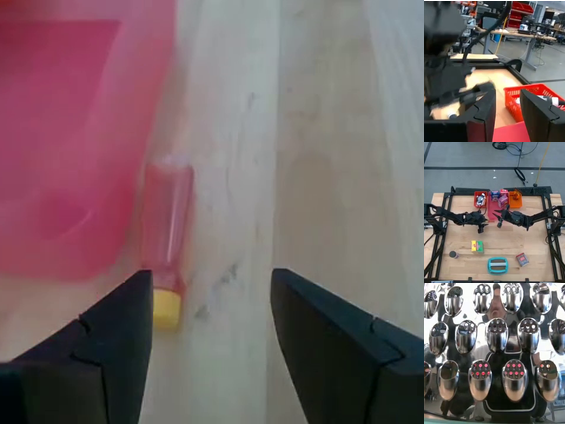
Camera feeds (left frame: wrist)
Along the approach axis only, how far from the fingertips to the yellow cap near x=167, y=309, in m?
0.019
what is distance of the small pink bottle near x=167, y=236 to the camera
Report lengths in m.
0.150
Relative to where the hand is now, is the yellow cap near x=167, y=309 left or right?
left
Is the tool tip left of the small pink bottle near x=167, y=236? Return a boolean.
False
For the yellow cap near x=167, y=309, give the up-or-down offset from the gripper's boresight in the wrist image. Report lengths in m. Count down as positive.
0.021
